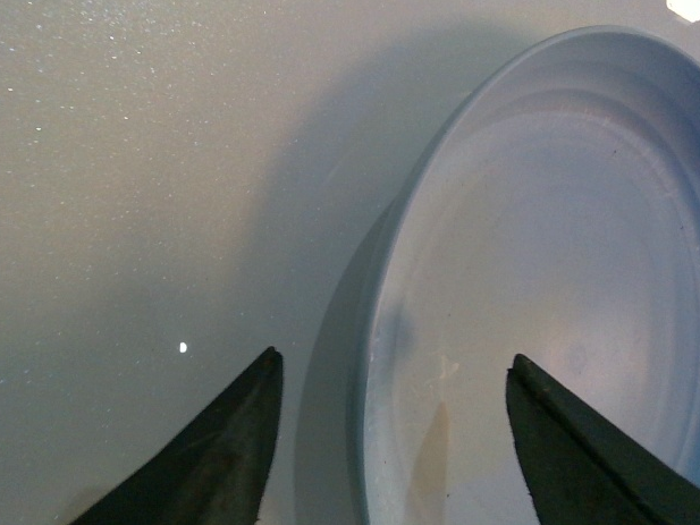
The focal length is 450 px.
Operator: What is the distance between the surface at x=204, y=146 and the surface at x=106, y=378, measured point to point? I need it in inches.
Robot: roughly 2.2 in
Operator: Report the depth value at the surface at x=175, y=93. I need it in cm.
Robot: roughly 10.3 cm
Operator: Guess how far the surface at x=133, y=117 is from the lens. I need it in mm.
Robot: roughly 98 mm
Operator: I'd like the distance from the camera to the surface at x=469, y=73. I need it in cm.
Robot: roughly 13.9 cm
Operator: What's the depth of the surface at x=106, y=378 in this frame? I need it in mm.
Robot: roughly 94 mm
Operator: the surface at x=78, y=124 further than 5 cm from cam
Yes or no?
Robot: yes
